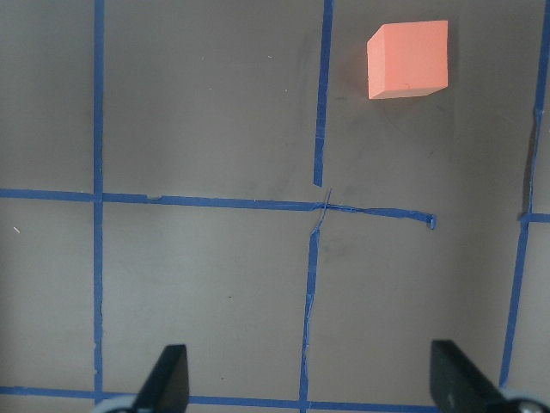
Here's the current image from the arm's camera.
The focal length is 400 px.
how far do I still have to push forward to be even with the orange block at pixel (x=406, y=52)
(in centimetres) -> It's 23.2 centimetres.
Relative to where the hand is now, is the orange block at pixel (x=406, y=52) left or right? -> I'd say right.
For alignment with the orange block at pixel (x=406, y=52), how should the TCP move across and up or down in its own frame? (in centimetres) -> Move 10.6 centimetres right and 18.0 centimetres up.
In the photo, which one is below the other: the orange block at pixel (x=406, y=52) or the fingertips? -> The fingertips appear below the orange block at pixel (x=406, y=52) in the photo.
